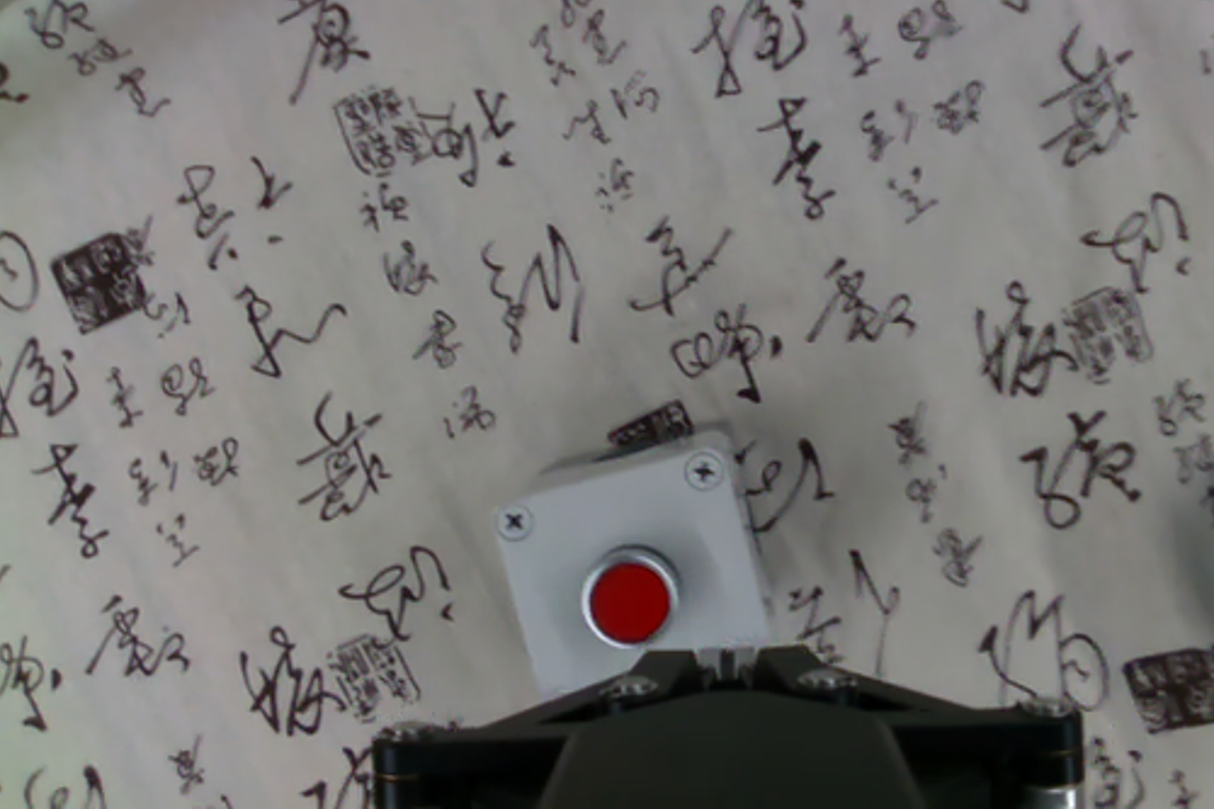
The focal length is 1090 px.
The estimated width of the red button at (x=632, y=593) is 2.4 centimeters.
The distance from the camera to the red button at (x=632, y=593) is 31.4 centimeters.
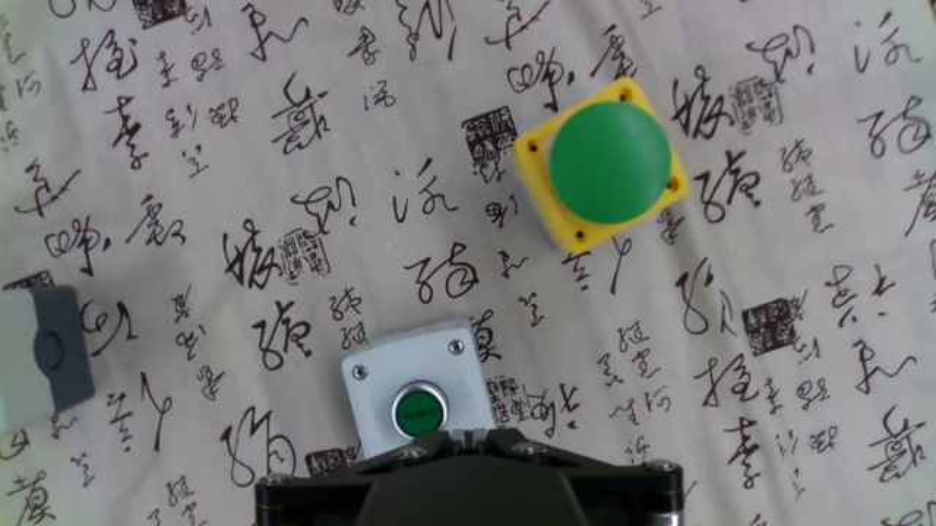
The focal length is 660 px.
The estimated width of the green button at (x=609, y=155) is 5.8 centimeters.
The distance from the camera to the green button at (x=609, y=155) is 32.0 centimeters.
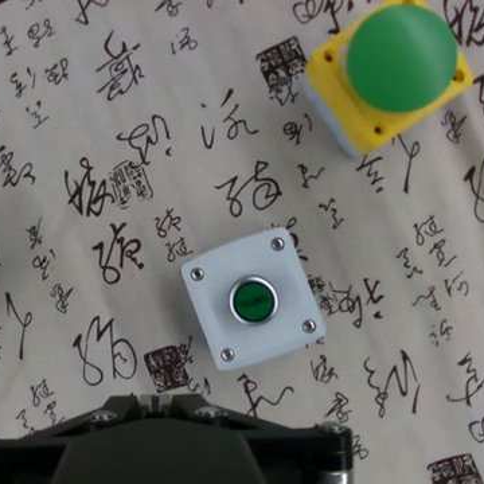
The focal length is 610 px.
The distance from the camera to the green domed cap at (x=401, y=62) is 33.8 centimeters.
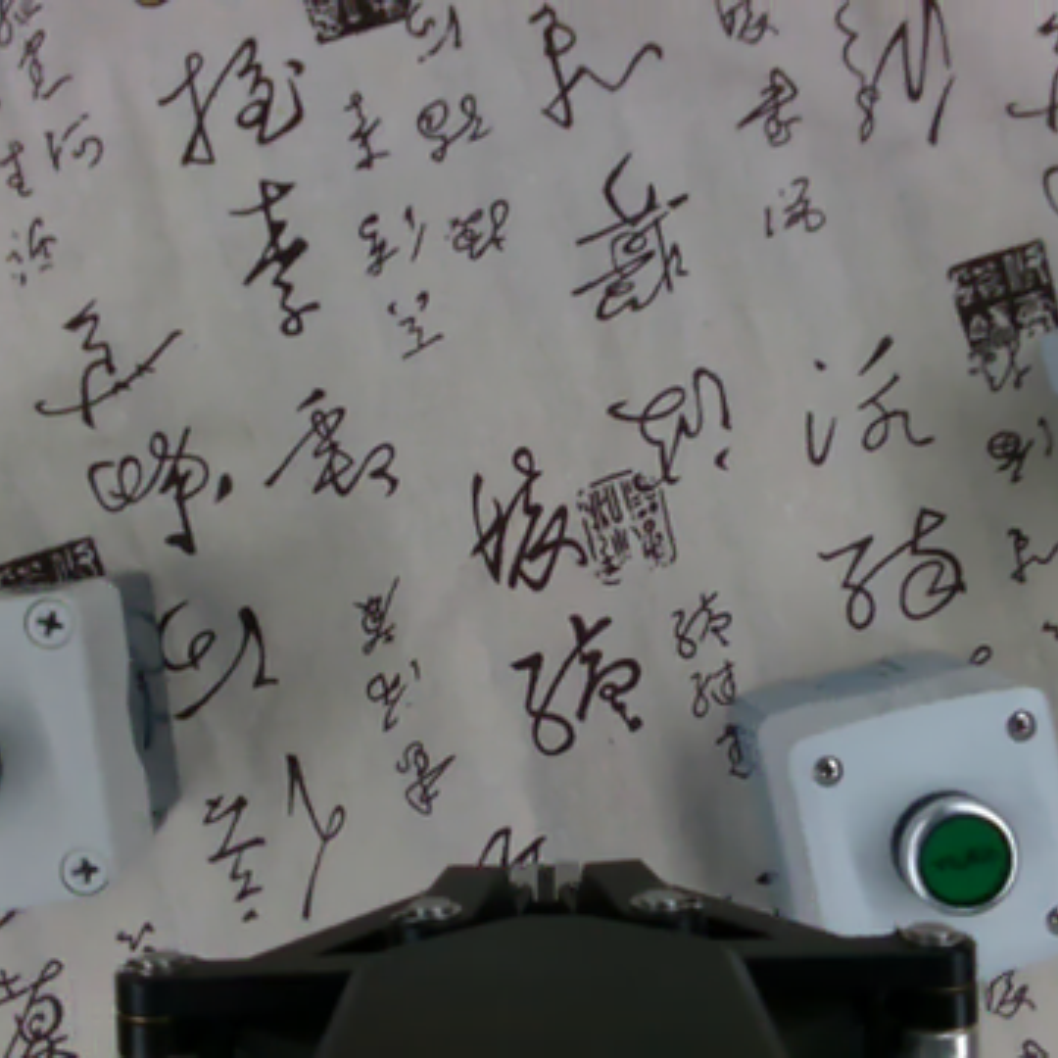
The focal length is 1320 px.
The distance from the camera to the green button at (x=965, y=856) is 33.3 centimeters.
